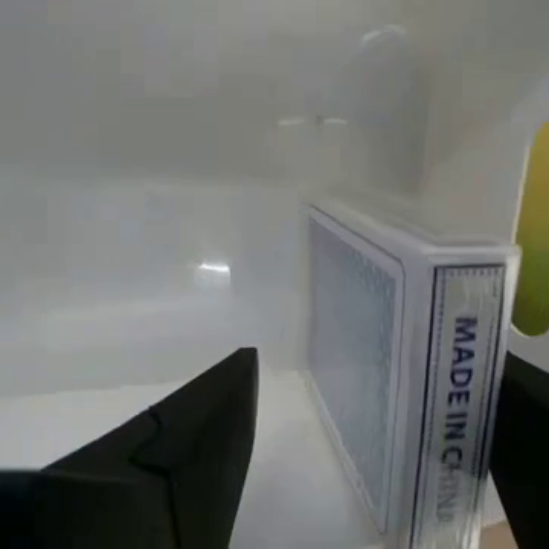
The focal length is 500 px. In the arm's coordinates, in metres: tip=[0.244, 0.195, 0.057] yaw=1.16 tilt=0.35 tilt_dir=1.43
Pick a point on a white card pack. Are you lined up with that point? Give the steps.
White card pack: at (412, 284)
Spot straight below the gripper: (365, 365)
Offset right in the picture ≈ -0.005 m (as if seen from straight overhead; perspective puts the point's pixel right of the landing spot)
Offset up in the picture ≈ 0.026 m
Picture right, in the arm's axes = (cos(yaw), sin(yaw)) = (cos(1.16), sin(1.16)) = (0.399, 0.917)
Picture up, in the arm's axes = (-sin(yaw), cos(yaw)) = (-0.917, 0.399)
Move = offset right * picture right + offset up * picture up = -0.005 * (0.399, 0.917) + 0.026 * (-0.917, 0.399) = (-0.026, 0.006) m
New position = tip + move = (0.244, 0.195) + (-0.026, 0.006) = (0.218, 0.201) m
Length of the move = sqrt((-0.026)^2 + 0.006^2) = 0.027 m
Lined up (within 0.02 m)? 0.027 >= 0.02, so no
